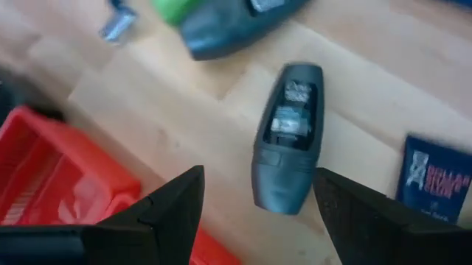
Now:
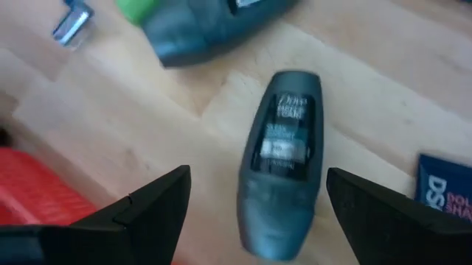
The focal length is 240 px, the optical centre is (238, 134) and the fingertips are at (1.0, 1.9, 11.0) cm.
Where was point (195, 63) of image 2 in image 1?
[219, 56]
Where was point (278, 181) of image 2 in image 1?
[285, 150]
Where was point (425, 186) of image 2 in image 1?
[410, 160]
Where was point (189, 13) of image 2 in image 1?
[217, 16]
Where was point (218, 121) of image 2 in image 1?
[237, 104]
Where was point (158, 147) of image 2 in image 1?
[186, 127]
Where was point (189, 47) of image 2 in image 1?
[215, 43]
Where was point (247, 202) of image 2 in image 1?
[260, 166]
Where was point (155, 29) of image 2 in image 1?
[189, 28]
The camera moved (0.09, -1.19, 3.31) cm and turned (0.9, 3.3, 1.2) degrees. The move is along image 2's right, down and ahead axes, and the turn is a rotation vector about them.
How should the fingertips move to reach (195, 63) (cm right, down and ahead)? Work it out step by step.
In image 1: (219, 56)
Lens distortion: small
With the camera's turn undone = (219, 56) rotated by (-0.9, -3.3, -1.2) degrees = (204, 60)
Shift in x = 204 - 195 = 9 px, too small to triangulate
Estimated depth: about 15.6 cm
Right of the camera = (x - centre x) * depth / focal length = (195 - 238) * 15.6 / 240 = -2.8 cm
Down from the camera = (y - centre y) * depth / focal length = (63 - 134) * 15.6 / 240 = -4.6 cm
From the fingertips = (right, down, depth) - fingertips = (-2.8, -4.6, 15.6) - (1.0, 1.9, 11.0) = (-3.8, -6.5, 4.6) cm
Would closing now pinch that exact spot? no
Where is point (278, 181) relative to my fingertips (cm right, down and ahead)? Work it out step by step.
In image 1: (285, 150)
Lens distortion: small
With the camera's turn undone = (285, 150) rotated by (-0.9, -3.3, -1.2) degrees = (271, 153)
Shift in y = 153 - 181 = -28 px
Pixels from centre = 153 - 134 = 19 px
Depth = (focal length * move down - pixels from centre * move ahead) / shift = (240 * (-1.19) - 19 * 3.31) / (-28) = (-285.6 - 62.89) / (-28) = -348.49 / (-28) = 12.4 cm
Right of the camera = (x - centre x) * depth / focal length = (278 - 238) * 12.4 / 240 = 2.1 cm
Down from the camera = (y - centre y) * depth / focal length = (181 - 134) * 12.4 / 240 = 2.4 cm
From the fingertips = (right, down, depth) - fingertips = (2.1, 2.4, 12.4) - (1.0, 1.9, 11.0) = (1.1, 0.5, 1.4) cm
Would closing now pinch that exact spot? maybe
